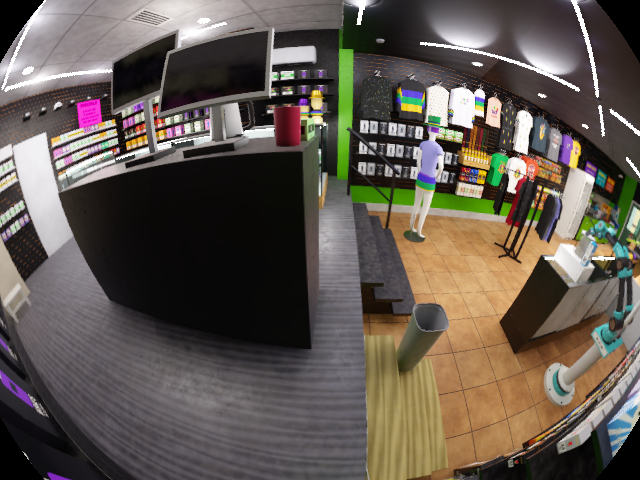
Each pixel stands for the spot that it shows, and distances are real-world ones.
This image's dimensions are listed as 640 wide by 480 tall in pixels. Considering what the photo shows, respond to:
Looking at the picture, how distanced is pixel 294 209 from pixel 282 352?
839 mm

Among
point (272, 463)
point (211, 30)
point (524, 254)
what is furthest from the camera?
point (524, 254)

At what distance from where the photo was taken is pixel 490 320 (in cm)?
187.1

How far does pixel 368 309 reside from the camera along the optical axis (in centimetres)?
209.1

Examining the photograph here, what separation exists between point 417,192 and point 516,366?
2.687 metres

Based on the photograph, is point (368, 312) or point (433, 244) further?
point (433, 244)

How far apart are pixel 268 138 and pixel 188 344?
1247 mm

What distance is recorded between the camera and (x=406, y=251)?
120.28 inches

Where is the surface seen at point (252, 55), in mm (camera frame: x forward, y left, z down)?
(540, 230, -629)

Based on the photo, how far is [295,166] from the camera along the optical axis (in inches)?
23.60

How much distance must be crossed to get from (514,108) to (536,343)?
154.75 inches

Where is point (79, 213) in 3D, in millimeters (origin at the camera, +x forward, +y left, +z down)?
(772, 1502, -165)

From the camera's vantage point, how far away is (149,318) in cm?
118.2

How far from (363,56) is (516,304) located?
408.9cm

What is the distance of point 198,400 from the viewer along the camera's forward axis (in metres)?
0.788

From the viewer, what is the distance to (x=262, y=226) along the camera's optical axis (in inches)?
28.17

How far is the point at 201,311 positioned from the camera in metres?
1.037

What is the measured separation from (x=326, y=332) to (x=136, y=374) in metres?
1.230

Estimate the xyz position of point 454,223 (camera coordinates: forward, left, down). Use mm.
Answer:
(3840, -2694, -330)

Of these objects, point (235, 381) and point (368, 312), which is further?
point (368, 312)

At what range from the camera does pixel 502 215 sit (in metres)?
3.907

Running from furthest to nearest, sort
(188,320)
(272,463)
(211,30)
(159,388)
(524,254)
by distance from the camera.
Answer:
(524,254)
(211,30)
(188,320)
(159,388)
(272,463)

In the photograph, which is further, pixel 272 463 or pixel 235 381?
pixel 235 381
